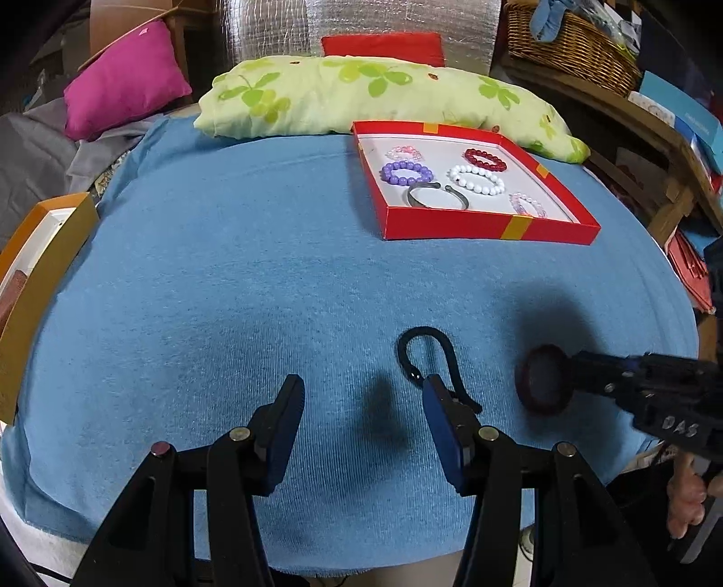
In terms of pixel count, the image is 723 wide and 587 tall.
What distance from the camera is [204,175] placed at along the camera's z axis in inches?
12.50

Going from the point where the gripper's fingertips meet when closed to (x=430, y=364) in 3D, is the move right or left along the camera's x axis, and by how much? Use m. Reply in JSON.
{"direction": "right", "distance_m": 0.043}

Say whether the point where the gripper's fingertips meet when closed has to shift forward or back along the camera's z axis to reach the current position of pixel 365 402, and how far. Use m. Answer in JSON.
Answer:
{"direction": "forward", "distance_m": 0.022}

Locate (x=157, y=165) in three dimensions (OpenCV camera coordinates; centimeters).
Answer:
(-39.1, -27.7, 37.2)

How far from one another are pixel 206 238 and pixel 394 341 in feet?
0.647

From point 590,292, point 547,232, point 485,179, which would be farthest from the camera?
point 485,179

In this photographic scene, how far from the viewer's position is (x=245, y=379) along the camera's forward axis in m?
0.156

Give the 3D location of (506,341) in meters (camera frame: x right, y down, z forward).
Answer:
(0.100, 0.022, 0.172)

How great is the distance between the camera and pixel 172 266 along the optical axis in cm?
20.9

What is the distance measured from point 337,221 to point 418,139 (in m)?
0.251

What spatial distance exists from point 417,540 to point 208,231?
0.302m

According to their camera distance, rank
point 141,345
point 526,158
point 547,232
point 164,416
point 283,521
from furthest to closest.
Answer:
point 526,158 → point 547,232 → point 141,345 → point 164,416 → point 283,521

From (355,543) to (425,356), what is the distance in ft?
0.405

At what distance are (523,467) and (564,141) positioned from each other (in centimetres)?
66.7

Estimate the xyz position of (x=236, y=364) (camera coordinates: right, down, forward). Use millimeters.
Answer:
(-79, 34, 160)

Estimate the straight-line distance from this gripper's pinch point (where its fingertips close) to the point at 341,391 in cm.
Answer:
2.9

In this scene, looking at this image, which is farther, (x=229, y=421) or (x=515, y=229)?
(x=515, y=229)

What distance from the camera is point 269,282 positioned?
196 millimetres

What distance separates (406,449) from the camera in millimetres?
139

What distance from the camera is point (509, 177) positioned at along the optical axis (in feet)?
1.021

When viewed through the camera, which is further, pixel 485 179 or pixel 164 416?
pixel 485 179

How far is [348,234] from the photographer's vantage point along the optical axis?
22.9cm

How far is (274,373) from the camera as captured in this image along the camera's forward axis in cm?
15.9

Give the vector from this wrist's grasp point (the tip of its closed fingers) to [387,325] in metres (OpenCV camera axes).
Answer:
(0.017, -0.025, 0.048)

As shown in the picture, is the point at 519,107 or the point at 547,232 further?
the point at 519,107

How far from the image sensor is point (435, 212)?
0.201 meters
